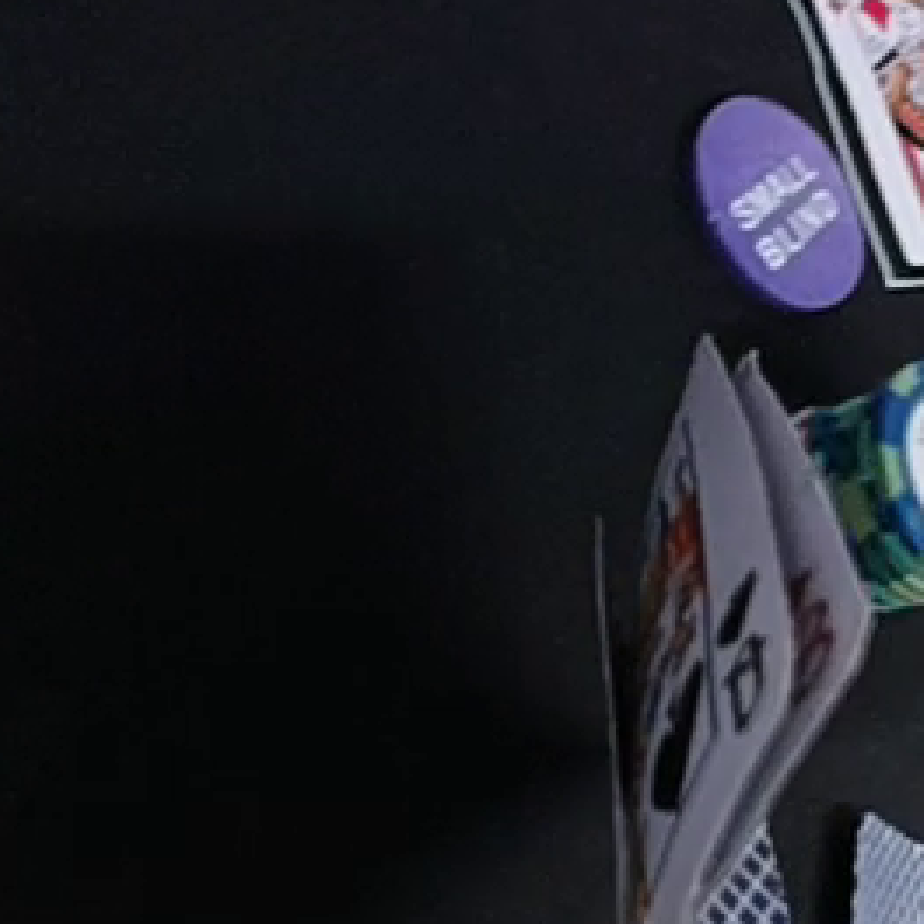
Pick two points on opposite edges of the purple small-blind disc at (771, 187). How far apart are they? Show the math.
Physical size: about 4.7 cm
Edges: (741, 95), (812, 308)
Apparent size = sqrt((812 - 741)^2 + (308 - 95)^2) = 225 px
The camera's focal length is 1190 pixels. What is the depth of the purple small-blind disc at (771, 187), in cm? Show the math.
Depth = focal length * physical size / apparent size = 1190 * 4.7 / 225 = 24.9 cm
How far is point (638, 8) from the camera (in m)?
0.233
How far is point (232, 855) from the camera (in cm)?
13.8
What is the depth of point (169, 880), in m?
0.132
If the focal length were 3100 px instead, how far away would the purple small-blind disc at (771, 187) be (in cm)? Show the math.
Depth = focal length * physical size / apparent size = 3100 * 4.7 / 225 = 64.8 cm
